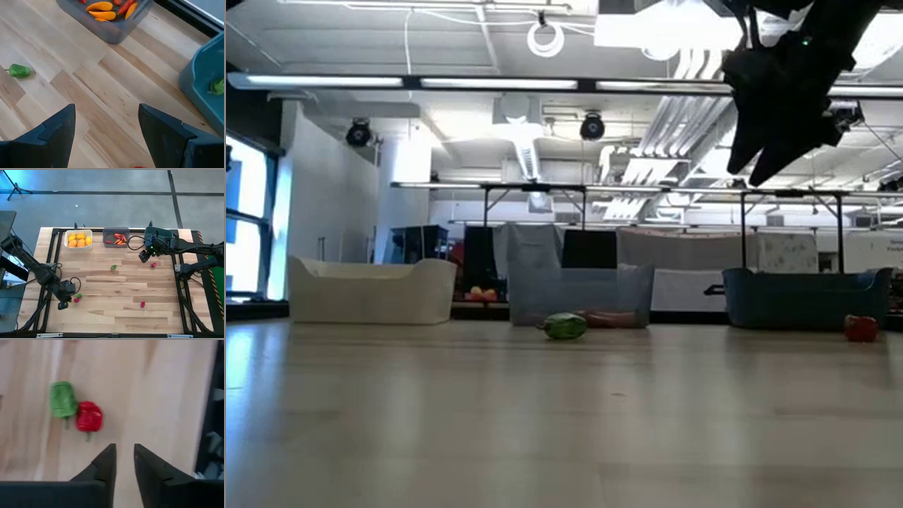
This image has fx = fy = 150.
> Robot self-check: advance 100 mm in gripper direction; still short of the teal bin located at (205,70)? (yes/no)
yes
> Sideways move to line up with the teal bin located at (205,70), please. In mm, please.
right 187 mm
